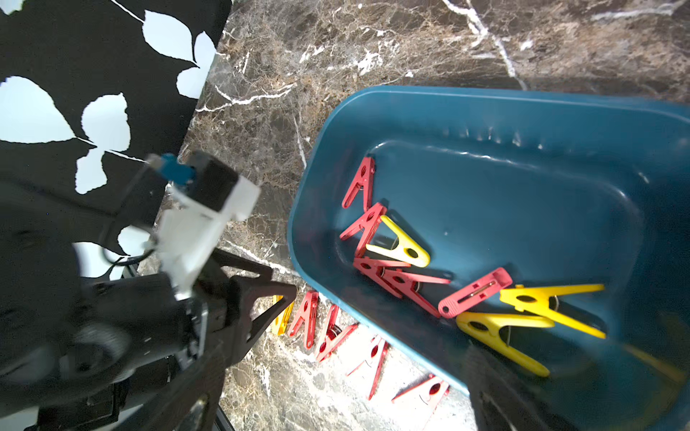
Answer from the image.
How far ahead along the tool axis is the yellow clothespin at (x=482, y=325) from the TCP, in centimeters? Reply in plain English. The axial distance from the jaws to the yellow clothespin at (x=482, y=325) is 6.7cm.
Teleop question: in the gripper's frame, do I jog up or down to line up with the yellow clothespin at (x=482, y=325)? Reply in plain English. In the gripper's frame, the vertical direction toward the yellow clothespin at (x=482, y=325) is down.
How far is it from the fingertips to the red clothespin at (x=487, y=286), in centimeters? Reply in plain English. The red clothespin at (x=487, y=286) sits 13.5cm from the gripper's fingertips.
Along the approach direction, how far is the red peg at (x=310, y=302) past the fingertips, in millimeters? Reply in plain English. Only counting the approach direction, the red peg at (x=310, y=302) is forward of the fingertip plane by 137mm.
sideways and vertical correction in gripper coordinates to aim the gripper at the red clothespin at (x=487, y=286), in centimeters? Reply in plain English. In the gripper's frame, pointing the fingers straight at the red clothespin at (x=487, y=286) calls for a shift of 10.6cm to the right and 3.1cm down.
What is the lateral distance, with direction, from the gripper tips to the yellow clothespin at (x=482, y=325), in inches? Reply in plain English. Laterally, the yellow clothespin at (x=482, y=325) lies away from the gripper tips by 4.1in to the right.
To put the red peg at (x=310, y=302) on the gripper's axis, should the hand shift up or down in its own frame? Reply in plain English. In gripper coordinates, pointing straight at the red peg at (x=310, y=302) requires the gripper to move down.
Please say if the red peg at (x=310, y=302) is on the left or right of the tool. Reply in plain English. The red peg at (x=310, y=302) lies to the gripper's left.
